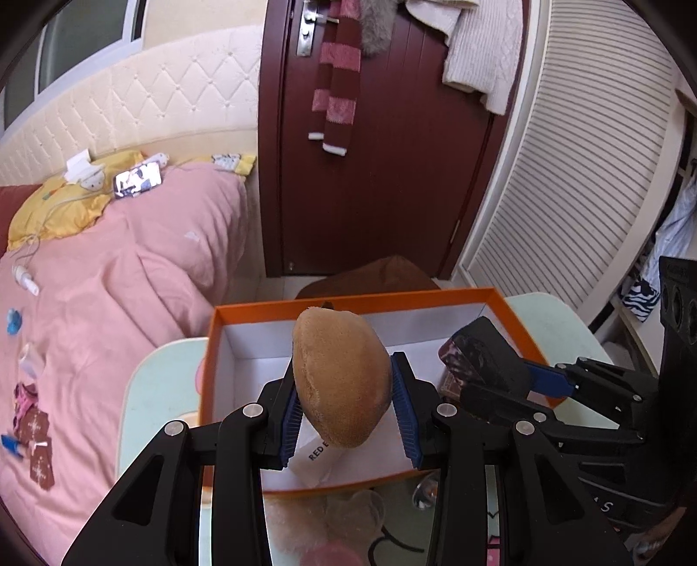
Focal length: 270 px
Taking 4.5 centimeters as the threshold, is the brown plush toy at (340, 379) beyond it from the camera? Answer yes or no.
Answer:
yes
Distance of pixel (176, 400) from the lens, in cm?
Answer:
18.1 centimeters
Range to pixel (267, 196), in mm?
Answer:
807 millimeters
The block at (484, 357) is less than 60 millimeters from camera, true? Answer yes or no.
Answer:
no
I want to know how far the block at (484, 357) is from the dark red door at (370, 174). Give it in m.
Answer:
0.793 meters
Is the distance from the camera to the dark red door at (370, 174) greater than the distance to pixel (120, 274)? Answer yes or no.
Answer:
yes
